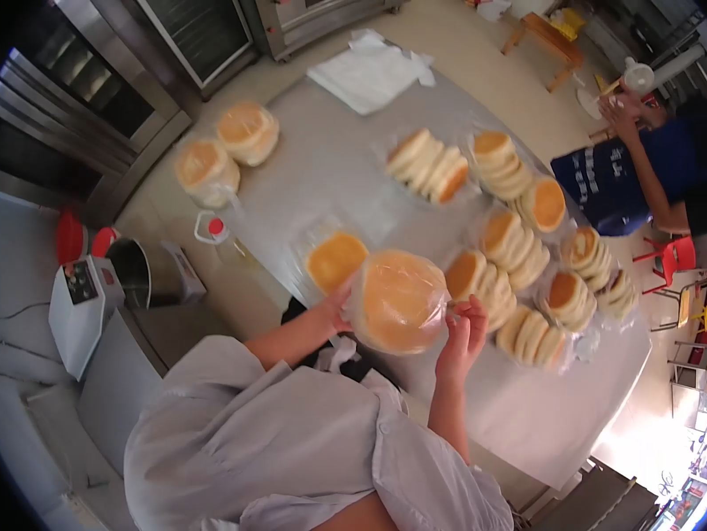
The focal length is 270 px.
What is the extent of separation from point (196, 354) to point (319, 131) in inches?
22.74

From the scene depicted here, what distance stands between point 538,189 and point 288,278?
0.656m

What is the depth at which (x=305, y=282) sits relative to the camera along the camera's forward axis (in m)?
0.590

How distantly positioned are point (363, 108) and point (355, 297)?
1.738 feet

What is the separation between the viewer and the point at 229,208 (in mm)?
622

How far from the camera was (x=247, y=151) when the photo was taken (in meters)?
0.562

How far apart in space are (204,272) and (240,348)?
3.815ft

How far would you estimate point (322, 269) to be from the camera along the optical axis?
1.924ft

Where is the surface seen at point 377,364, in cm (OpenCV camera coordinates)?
(6.0, 25.5, 66.5)

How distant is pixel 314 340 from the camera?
17.49 inches

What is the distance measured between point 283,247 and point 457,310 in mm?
397

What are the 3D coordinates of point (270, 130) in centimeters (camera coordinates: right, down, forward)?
(-20.3, -32.2, 57.1)

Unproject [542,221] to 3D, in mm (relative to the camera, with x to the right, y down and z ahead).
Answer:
(481, -113, 563)

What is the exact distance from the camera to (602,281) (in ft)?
1.754

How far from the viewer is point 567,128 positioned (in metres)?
2.155

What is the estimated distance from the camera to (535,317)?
575mm

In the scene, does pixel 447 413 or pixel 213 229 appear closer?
pixel 447 413

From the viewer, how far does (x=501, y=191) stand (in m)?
0.609

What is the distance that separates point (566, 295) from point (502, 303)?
24.6cm
